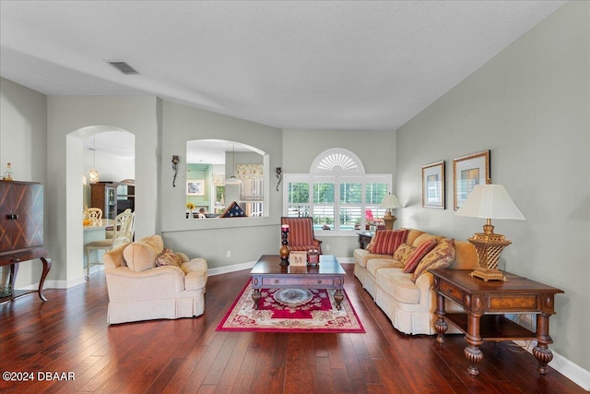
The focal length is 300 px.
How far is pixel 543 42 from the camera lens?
8.51 ft

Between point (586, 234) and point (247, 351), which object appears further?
point (247, 351)

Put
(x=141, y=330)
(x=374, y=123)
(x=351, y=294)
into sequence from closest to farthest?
(x=141, y=330) < (x=351, y=294) < (x=374, y=123)

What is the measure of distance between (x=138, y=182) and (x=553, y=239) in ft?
16.6

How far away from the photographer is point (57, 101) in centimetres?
468

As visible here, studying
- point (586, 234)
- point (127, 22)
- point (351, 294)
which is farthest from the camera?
point (351, 294)

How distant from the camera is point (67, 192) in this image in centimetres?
467

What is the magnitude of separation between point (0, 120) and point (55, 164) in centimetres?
88

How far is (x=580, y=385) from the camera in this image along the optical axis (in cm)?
222

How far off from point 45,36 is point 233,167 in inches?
254

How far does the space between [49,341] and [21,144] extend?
9.63 feet

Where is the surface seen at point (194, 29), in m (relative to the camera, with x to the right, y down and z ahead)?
(-0.91, -1.53, 2.75)

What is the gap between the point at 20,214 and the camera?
12.3 ft

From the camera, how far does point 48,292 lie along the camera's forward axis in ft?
14.4

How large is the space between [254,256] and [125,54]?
4126mm

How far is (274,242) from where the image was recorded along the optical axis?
649cm

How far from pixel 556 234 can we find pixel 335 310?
2.34 metres

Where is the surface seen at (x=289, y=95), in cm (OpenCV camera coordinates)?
(-9, -151, 449)

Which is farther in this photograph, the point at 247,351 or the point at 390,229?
the point at 390,229

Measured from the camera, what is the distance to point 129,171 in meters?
10.7

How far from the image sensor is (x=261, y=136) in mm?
6273

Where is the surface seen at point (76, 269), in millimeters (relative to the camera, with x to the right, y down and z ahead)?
(-3490, 1166, 4820)

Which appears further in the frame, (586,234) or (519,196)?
(519,196)
